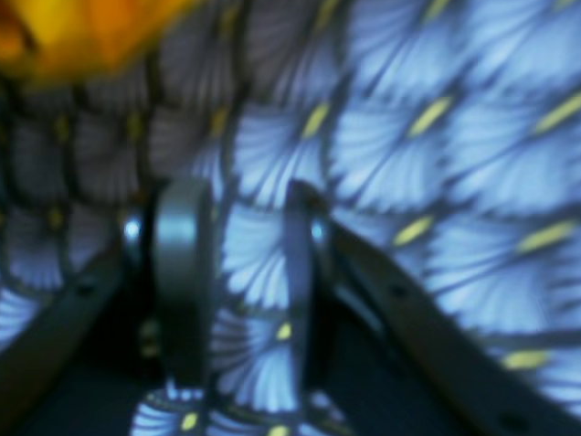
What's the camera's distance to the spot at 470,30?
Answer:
12.8 centimetres
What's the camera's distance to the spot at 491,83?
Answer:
12.6 centimetres
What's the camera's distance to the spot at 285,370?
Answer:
13.2 centimetres
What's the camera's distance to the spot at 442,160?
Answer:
12.8 centimetres
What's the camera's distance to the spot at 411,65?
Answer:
13.2 centimetres
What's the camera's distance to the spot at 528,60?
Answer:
12.4 centimetres
